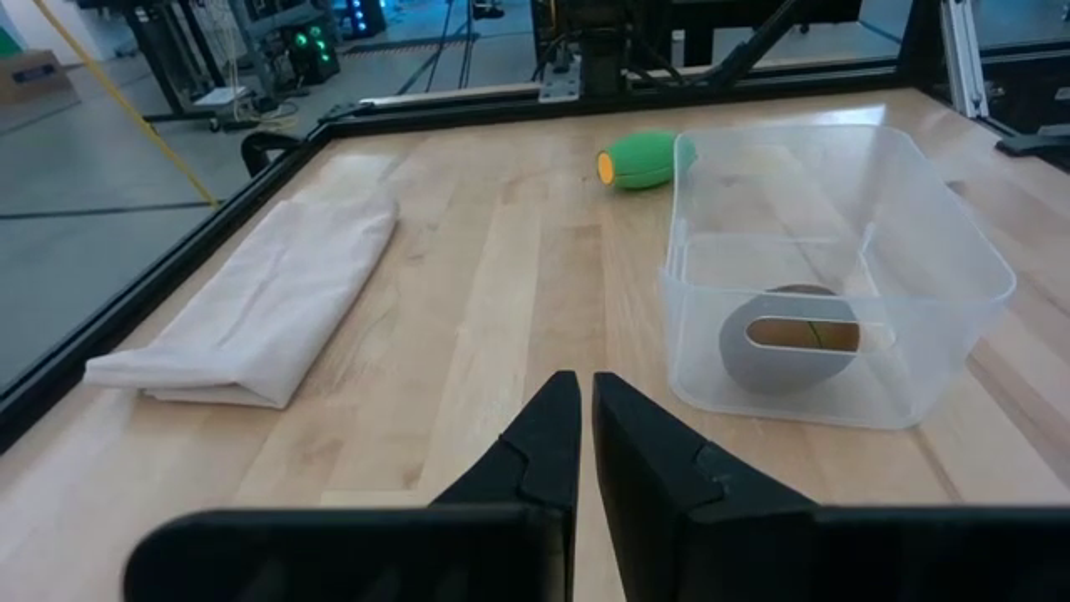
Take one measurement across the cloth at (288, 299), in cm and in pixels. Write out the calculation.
Actual span ≈ 22.8 cm
Endpoints: (169, 399), (397, 209)
Span in the image = √((397 − 169)² + (399 − 209)²) = 297 px
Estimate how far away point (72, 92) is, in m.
5.049
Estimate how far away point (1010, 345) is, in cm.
28.8
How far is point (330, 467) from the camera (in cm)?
27.7
